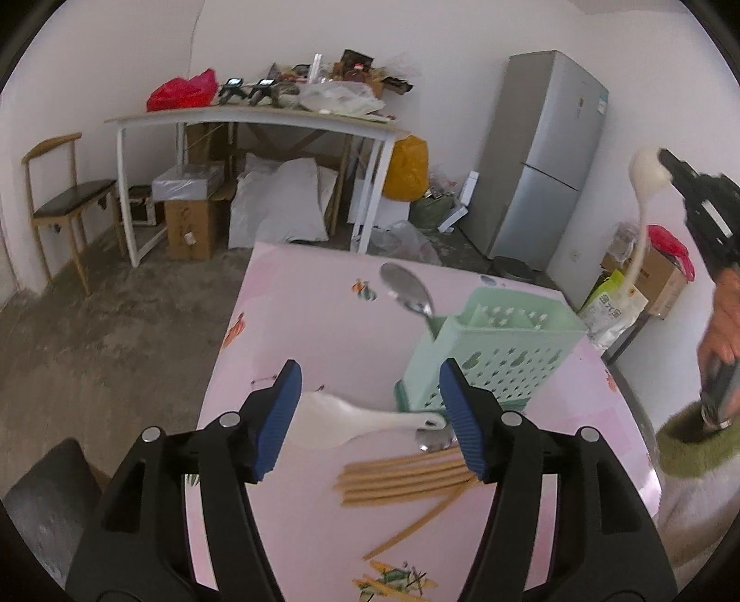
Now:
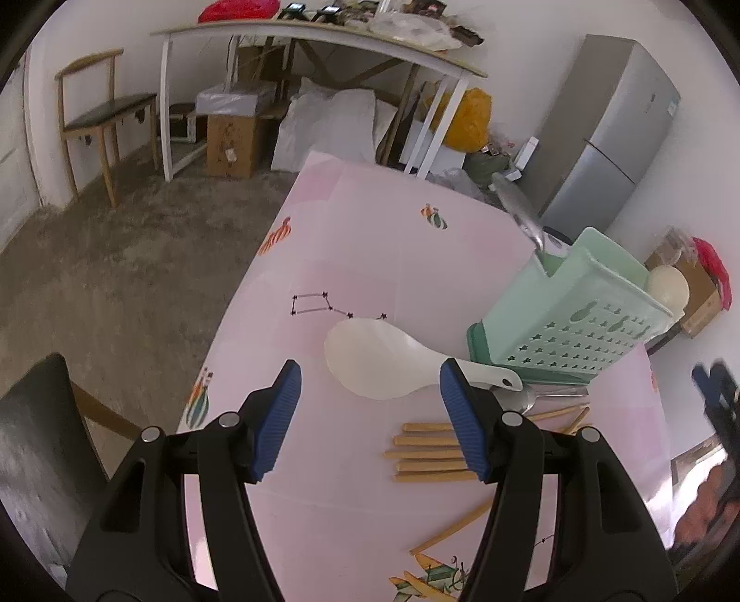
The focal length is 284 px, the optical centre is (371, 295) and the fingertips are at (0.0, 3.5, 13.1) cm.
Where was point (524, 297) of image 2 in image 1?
[420, 359]
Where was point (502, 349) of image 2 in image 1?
[417, 399]
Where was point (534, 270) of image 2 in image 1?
[426, 335]
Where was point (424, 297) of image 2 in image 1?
[356, 365]
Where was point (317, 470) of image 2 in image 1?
[283, 503]
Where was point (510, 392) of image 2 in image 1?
[434, 431]
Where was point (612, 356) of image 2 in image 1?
[534, 381]
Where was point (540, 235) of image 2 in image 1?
[429, 304]
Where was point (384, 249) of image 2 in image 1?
[319, 331]
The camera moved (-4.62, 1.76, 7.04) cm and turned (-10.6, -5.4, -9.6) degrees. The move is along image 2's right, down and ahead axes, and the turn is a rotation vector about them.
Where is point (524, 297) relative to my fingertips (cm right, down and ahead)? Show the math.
Same point in image 1: (420, 359)
Lens distortion: too large to triangulate
Depth by eye ≈ 18.0 cm
Right of the camera ≈ 10.8 cm
Down from the camera ≈ 0.2 cm
Offset = (right, down, depth) - fingertips = (10.8, 0.2, 18.0) - (0.0, 3.5, 13.1) = (10.8, -3.3, 4.9) cm
Between the fingers? no
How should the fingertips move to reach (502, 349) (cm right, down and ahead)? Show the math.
Same point in image 1: (417, 399)
Lens distortion: too large to triangulate
Depth by eye ≈ 20.7 cm
Right of the camera ≈ 10.5 cm
Down from the camera ≈ 4.3 cm
Offset = (right, down, depth) - fingertips = (10.5, 4.3, 20.7) - (0.0, 3.5, 13.1) = (10.5, 0.8, 7.6) cm
Between the fingers? no
